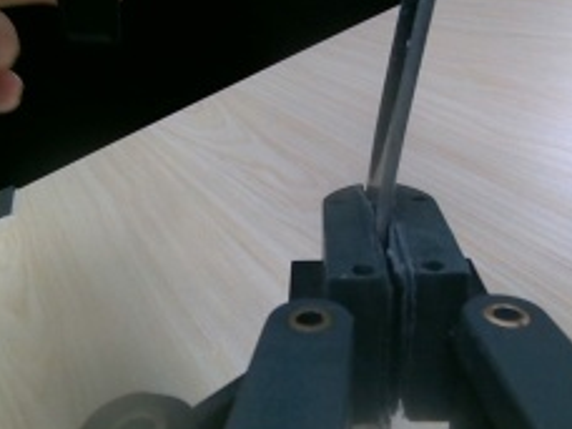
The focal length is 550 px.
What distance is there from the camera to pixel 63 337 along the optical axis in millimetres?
298

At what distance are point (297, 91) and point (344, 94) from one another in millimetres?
48

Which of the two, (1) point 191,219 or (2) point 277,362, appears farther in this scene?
(1) point 191,219

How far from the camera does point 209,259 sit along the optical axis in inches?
12.42

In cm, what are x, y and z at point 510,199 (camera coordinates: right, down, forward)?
(12.0, -0.8, 28.2)

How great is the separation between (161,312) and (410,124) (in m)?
0.21

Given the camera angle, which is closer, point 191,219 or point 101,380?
point 101,380

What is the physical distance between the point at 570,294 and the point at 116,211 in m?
0.29

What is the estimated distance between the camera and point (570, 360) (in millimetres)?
60

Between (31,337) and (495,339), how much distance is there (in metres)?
0.29

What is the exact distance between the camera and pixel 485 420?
6.8cm

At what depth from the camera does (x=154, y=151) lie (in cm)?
44.8

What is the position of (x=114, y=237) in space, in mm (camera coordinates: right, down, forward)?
(-110, 14, 363)

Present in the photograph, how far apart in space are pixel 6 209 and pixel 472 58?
1.263 feet

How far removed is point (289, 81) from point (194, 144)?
0.362 ft

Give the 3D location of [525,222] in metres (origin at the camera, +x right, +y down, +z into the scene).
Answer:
(0.121, 0.004, 0.267)

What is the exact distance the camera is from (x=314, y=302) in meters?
0.07

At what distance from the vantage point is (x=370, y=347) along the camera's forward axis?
3.13 inches

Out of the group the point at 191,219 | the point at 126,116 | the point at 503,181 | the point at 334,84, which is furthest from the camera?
the point at 126,116

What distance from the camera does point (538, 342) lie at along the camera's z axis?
0.06 m

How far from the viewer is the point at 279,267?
0.29 m

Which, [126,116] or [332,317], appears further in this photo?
[126,116]

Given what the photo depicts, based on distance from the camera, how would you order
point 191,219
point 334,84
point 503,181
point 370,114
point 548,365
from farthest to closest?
point 334,84, point 370,114, point 191,219, point 503,181, point 548,365
